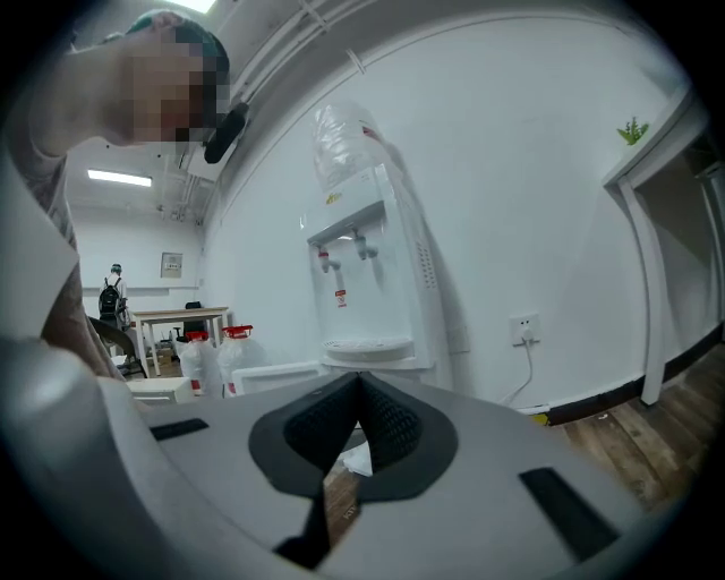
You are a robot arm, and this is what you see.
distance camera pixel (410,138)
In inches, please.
23.0 inches
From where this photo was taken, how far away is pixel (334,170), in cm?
48.1 centimeters
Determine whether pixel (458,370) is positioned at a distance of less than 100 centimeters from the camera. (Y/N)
Y
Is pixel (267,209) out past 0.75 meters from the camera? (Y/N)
Y
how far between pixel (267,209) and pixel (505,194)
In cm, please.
148.9 centimeters
